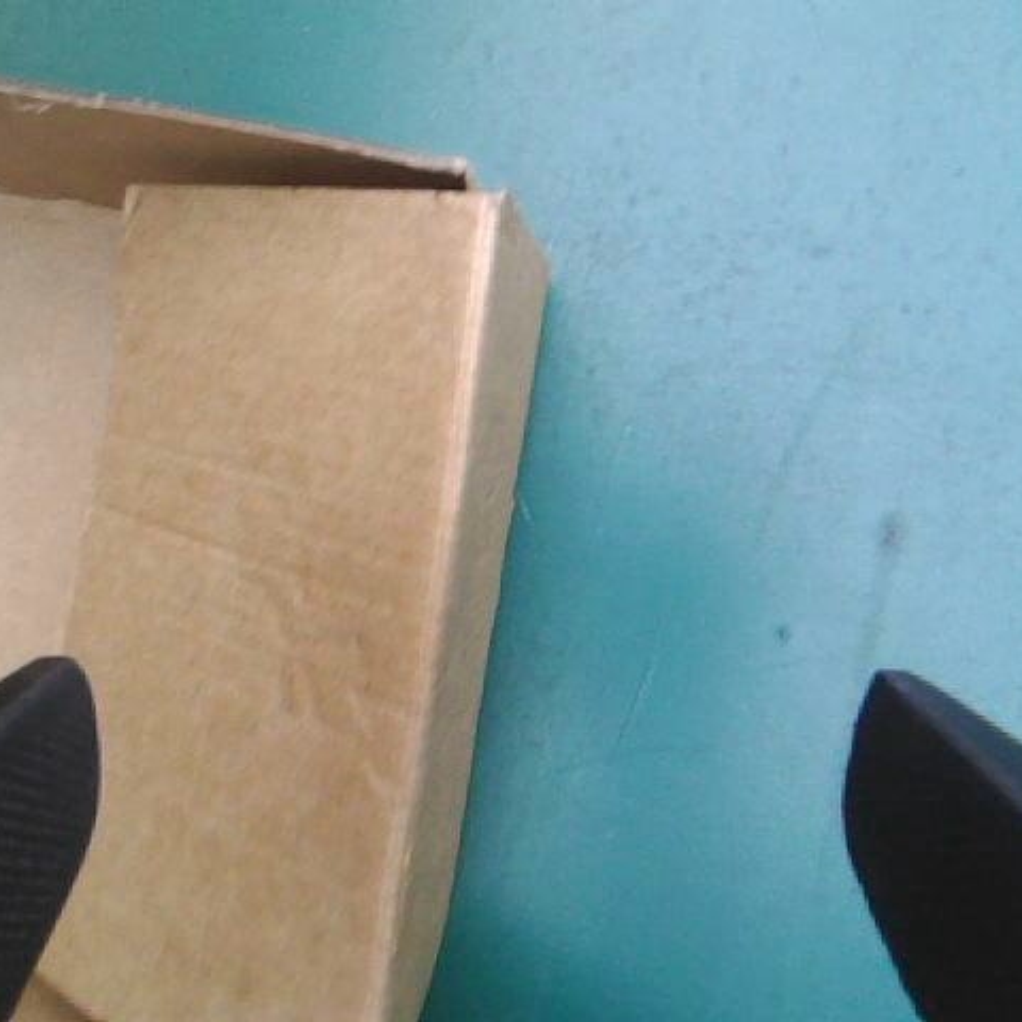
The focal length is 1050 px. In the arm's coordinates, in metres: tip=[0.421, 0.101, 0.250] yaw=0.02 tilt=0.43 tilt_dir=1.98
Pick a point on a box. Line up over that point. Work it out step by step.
Box: at (260, 414)
Where the gripper would land: (571, 602)
Error right in the picture ≈ -0.058 m
Error up in the picture ≈ 0.044 m
Picture right, in the arm's axes = (cos(yaw), sin(yaw)) = (cos(0.02), sin(0.02)) = (1.000, 0.020)
Picture up, in the arm's axes = (-sin(yaw), cos(yaw)) = (-0.020, 1.000)
Move = error right × picture right + error up × picture up = -0.058 × (1.000, 0.020) + 0.044 × (-0.020, 1.000) = (-0.059, 0.043) m
Goal = tip + move = (0.421, 0.101) + (-0.059, 0.043) = (0.362, 0.144) m
Distance to move = √((-0.059)² + 0.043²) = 0.073 m
Already lined up (within 0.02 m)? 0.073 ≥ 0.02, so no
